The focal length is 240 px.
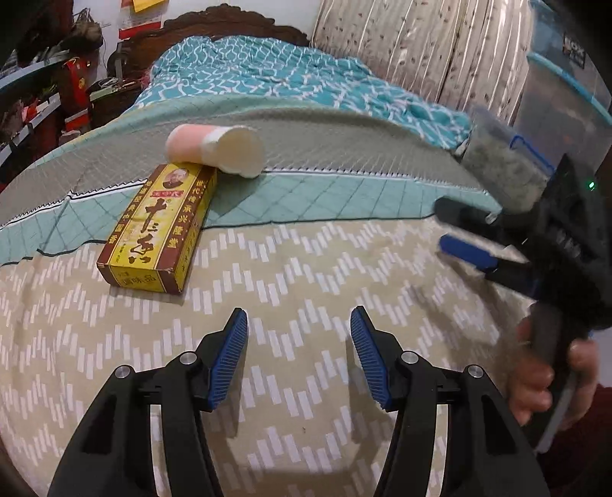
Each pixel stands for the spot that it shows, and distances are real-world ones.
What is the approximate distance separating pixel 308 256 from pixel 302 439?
0.121 meters

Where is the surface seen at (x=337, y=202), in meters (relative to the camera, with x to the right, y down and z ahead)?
(0.036, -0.052, 0.221)

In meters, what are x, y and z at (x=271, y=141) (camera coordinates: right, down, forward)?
(-0.040, -0.162, 0.300)

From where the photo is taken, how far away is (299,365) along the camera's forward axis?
0.393 ft

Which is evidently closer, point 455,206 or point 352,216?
point 455,206

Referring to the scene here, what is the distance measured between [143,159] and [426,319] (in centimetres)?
34.5

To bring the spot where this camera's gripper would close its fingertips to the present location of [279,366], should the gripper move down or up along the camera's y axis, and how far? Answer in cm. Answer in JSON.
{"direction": "down", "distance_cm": 2.4}

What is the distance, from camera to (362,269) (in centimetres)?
17.2

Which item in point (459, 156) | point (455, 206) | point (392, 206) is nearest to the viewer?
point (455, 206)

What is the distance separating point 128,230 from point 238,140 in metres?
0.108

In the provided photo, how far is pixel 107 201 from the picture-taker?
0.169 m

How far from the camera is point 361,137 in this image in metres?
0.378

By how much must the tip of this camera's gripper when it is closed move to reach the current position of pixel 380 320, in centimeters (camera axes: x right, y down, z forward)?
(5.3, 0.8, 1.6)

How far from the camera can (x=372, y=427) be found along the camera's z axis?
10.1cm

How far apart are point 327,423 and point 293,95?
0.617 m

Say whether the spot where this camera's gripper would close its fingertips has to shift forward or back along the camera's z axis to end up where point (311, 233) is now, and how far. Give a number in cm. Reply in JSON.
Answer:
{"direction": "forward", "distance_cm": 5.6}

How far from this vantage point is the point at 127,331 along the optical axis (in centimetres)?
10.7

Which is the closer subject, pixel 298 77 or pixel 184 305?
pixel 184 305

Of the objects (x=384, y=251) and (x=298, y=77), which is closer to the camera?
(x=384, y=251)

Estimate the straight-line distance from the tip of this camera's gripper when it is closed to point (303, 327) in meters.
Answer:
0.008

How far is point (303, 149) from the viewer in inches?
11.68

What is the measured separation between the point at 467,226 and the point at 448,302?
0.268ft

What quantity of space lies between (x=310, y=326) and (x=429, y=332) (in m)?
0.088

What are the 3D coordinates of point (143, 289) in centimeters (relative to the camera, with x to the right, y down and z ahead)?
(-10.0, 2.1, 12.5)

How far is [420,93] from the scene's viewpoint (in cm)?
107.4

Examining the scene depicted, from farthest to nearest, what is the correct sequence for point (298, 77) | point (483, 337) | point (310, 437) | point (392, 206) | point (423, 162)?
point (298, 77) → point (423, 162) → point (392, 206) → point (483, 337) → point (310, 437)

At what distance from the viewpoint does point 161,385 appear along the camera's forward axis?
0.062 metres
